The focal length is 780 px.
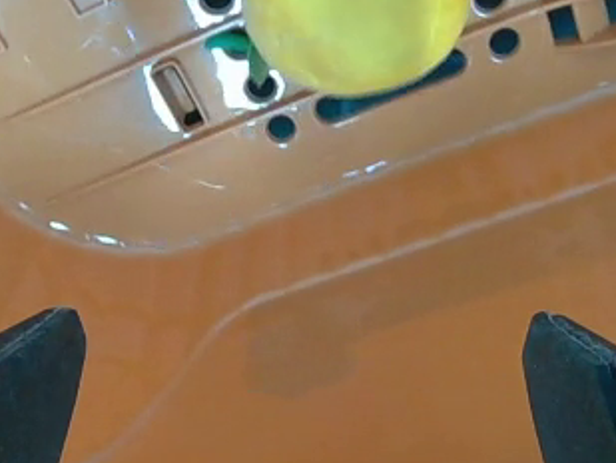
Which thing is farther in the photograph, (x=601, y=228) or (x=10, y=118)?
(x=10, y=118)

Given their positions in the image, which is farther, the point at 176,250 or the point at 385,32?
the point at 176,250

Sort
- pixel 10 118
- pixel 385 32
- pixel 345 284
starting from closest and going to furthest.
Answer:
pixel 385 32
pixel 345 284
pixel 10 118

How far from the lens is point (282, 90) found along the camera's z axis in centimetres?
25.4

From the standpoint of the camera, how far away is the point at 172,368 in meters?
0.236

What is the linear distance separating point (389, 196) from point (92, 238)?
0.108 meters

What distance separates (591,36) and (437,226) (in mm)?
76

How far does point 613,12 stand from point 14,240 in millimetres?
207

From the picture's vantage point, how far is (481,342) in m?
0.193

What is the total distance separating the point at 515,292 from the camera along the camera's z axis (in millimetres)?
201

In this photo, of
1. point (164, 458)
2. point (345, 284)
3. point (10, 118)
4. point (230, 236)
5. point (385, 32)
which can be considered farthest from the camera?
point (230, 236)

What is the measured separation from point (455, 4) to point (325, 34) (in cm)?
3.2

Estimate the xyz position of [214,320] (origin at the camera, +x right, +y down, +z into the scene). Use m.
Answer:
(-0.029, 0.028, 0.246)

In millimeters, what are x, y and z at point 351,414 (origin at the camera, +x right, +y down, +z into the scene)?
(11, 45, 192)

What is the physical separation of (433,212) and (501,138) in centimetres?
3.9

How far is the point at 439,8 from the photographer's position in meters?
0.184

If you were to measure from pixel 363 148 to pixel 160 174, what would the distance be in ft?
0.231

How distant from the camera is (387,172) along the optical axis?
269 millimetres

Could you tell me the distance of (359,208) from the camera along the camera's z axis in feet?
0.856

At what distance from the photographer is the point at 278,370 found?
0.216 m

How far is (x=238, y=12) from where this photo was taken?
239mm

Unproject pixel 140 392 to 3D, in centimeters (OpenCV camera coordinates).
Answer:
(-4.9, 4.7, 23.1)
